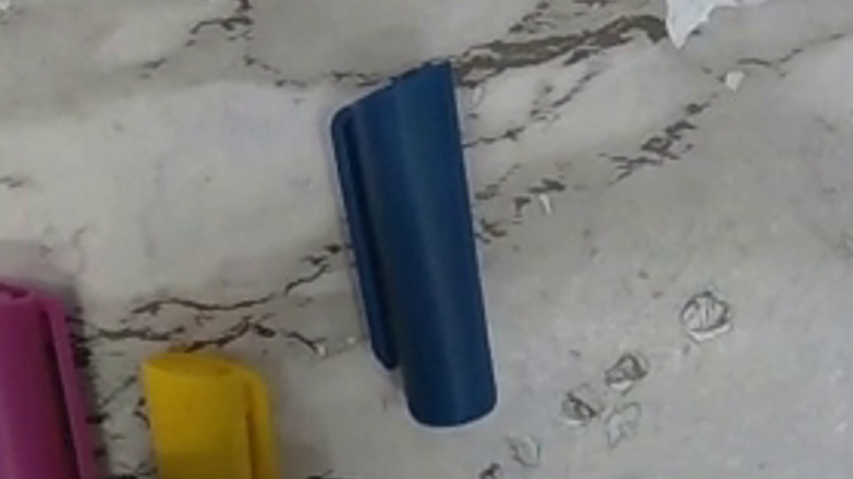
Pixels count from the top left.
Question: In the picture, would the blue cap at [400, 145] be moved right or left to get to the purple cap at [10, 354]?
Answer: left

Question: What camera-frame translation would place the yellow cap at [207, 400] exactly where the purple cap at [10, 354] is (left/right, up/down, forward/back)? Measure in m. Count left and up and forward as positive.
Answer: (+0.023, +0.006, -0.002)

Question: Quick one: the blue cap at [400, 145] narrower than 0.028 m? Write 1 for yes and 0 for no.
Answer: 1

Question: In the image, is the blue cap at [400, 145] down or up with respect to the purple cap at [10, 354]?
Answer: up

